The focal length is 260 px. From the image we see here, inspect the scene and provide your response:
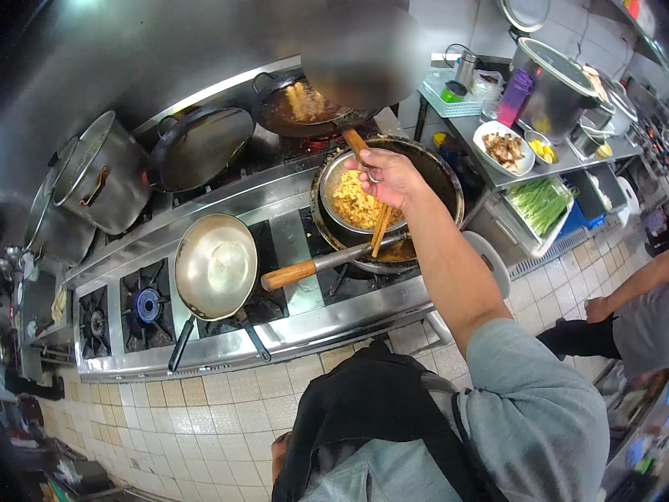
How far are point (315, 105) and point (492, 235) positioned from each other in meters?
0.866

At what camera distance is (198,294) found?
651mm

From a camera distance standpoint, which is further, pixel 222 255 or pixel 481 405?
pixel 222 255

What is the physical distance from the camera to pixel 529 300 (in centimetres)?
126.7

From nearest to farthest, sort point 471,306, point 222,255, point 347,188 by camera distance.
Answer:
point 471,306 < point 347,188 < point 222,255

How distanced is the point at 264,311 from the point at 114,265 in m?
0.687

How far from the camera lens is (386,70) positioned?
2.407 feet

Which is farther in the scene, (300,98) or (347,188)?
(300,98)

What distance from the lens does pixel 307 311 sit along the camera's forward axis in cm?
66.9

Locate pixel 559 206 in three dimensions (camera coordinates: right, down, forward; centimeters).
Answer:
(93.2, -18.7, 75.5)

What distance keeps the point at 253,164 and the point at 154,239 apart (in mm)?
435

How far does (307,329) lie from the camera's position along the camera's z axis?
2.187 feet

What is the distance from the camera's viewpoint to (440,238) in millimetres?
363

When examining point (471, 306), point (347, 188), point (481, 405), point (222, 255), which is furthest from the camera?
point (222, 255)

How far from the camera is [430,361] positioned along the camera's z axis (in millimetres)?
1226

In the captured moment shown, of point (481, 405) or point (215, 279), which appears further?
point (215, 279)

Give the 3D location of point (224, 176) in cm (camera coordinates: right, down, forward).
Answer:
(-33.6, -22.6, 71.1)

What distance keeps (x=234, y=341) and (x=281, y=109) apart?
0.688 metres

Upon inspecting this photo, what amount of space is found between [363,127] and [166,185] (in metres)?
0.663

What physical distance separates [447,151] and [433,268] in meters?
0.881

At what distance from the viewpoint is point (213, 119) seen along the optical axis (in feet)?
2.355

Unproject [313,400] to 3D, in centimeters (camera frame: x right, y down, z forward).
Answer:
(-4.1, 27.1, 41.1)

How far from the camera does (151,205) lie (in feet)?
2.305
